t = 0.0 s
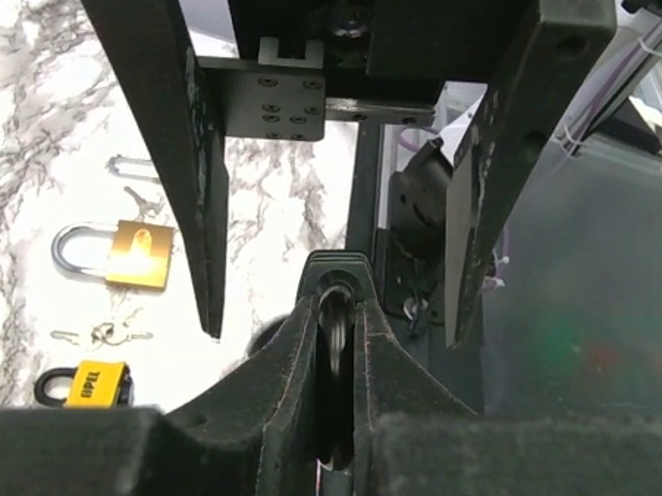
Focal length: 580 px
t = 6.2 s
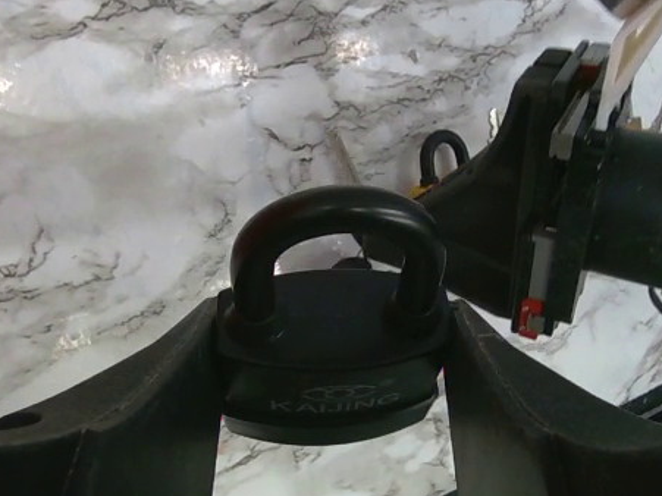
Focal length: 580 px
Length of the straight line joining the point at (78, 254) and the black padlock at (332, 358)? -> 17.5 centimeters.
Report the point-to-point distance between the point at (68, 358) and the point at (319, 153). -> 15.0 centimeters.
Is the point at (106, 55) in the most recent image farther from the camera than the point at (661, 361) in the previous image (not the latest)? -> No.
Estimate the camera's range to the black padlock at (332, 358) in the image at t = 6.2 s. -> 11.9 centimeters.
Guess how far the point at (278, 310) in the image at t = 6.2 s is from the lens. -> 12.5 centimeters.
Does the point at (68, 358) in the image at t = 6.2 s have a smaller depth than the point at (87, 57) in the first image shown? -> Yes.
